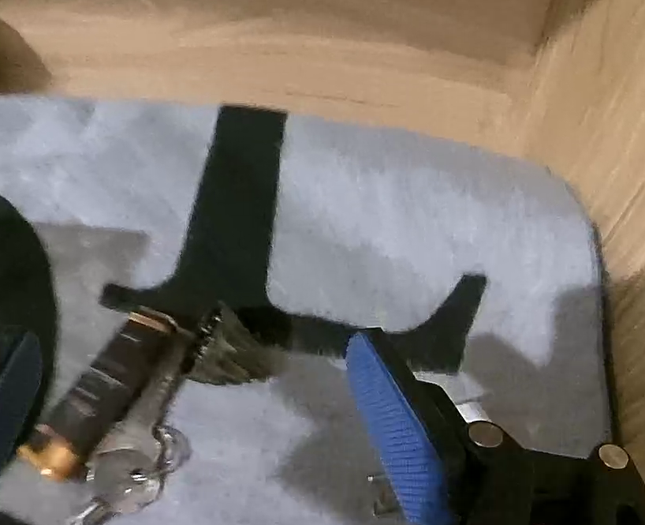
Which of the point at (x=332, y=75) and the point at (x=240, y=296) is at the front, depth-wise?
the point at (x=240, y=296)

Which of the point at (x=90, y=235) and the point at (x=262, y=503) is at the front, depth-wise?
the point at (x=262, y=503)

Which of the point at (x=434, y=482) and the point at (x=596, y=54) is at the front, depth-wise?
the point at (x=434, y=482)

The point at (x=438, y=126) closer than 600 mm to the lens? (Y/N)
Y

